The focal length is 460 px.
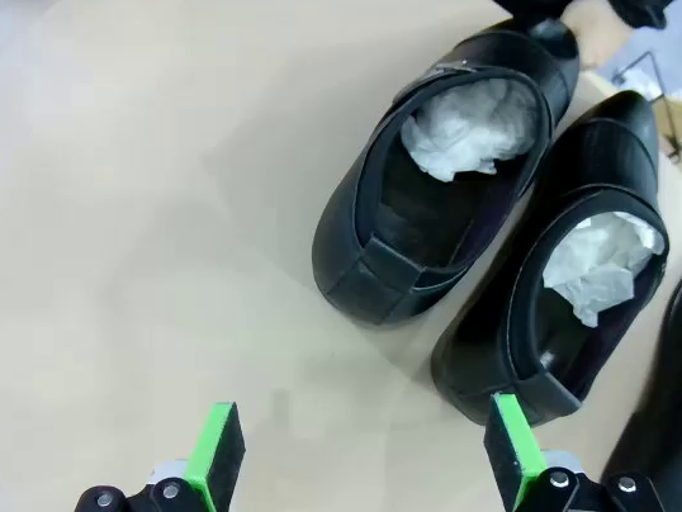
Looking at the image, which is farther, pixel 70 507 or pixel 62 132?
pixel 62 132

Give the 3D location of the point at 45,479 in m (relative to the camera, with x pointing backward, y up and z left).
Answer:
(-0.218, -0.134, 0.184)

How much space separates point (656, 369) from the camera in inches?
11.09

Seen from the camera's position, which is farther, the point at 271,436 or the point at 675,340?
the point at 675,340

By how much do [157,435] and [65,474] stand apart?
0.070 meters

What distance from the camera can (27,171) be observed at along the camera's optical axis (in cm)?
25.3

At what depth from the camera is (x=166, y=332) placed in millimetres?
246

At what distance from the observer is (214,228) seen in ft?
0.856

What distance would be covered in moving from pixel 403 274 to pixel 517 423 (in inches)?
3.08

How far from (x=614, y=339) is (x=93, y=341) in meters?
0.285

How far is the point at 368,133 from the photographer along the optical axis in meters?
0.283

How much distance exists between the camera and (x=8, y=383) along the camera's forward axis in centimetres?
22.6

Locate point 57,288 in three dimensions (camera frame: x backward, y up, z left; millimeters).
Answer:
(-242, -18, 171)

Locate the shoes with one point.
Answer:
(440,180)

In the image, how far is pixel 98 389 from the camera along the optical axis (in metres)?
0.234

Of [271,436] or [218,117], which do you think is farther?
[218,117]

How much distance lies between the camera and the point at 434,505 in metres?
0.245

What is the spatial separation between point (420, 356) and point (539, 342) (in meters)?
0.085
